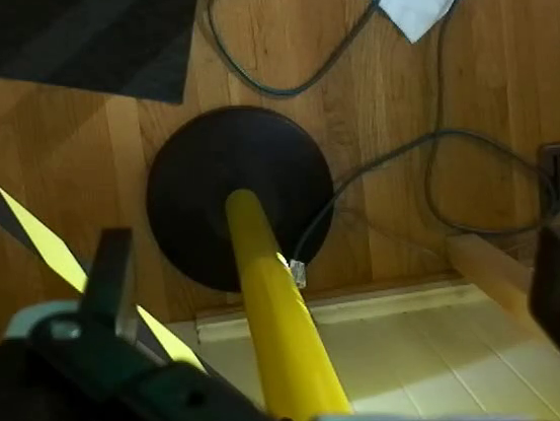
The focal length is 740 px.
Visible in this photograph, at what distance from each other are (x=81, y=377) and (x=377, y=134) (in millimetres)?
1409

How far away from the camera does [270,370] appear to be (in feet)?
2.866

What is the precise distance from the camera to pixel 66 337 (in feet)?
0.366

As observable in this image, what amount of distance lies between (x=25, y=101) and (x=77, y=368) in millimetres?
1368

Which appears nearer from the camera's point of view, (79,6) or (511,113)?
(79,6)

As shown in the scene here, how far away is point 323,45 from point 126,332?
1.337 metres

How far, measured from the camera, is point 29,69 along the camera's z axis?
1.365 m

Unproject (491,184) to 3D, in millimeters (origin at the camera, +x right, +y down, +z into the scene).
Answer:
(416, -55, 1534)

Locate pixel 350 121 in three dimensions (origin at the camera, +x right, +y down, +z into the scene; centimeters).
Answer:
(13.7, -17.6, 147.2)

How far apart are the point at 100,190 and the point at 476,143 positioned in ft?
2.442

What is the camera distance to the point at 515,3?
1.444m

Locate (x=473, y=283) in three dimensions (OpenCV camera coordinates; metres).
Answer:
(0.376, 0.141, 1.529)

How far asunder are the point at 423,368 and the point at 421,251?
0.338m

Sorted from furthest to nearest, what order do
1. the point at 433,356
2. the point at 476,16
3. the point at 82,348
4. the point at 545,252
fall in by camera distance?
the point at 476,16
the point at 433,356
the point at 545,252
the point at 82,348

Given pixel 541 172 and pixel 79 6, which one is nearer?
pixel 79 6

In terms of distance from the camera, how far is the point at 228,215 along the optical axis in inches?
55.82

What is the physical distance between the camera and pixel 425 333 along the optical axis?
1.390 meters

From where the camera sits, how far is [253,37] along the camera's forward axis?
1.402 meters

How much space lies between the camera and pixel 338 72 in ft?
4.732

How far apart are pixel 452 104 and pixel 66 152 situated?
2.483 feet

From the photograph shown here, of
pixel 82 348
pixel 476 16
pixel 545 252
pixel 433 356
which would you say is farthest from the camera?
pixel 476 16

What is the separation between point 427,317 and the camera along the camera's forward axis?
4.794 feet

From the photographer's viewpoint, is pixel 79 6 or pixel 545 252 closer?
pixel 545 252
